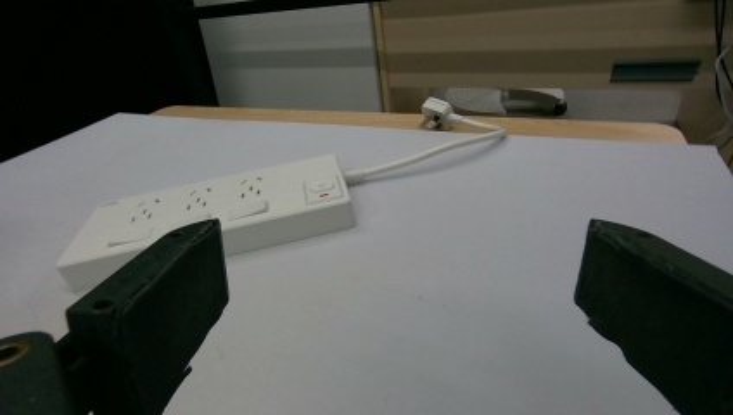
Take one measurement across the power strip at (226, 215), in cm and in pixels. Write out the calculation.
True size ≈ 21.2 cm
Edge pixels: (63, 252), (346, 188)
Apparent size = sqrt((346 - 63)^2 + (252 - 188)^2) = 290 px
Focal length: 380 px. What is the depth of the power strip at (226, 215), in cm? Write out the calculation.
Distance = focal length * true size / apparent size = 380 * 21.2 / 290 = 27.8 cm
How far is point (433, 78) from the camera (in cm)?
145.5
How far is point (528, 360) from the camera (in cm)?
18.1
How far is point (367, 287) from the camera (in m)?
0.235
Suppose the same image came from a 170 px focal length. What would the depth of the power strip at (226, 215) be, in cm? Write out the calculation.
Distance = focal length * true size / apparent size = 170 * 21.2 / 290 = 12.4 cm
